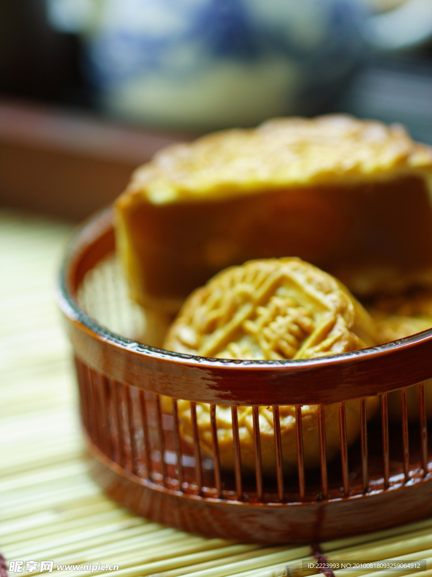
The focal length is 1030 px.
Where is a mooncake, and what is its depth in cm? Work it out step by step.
Location: (272, 332)
Edge pixels: (269, 473), (274, 260)
Span in pixels = sqrt((274 - 269)^2 + (473 - 260)^2) = 213 px
True span ≈ 4.9 cm
Depth = focal length * true span / span in pixels = 1030 * 4.9 / 213 = 23.7 cm
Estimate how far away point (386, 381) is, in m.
0.217
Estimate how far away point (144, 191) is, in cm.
27.6
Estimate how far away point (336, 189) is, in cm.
27.5
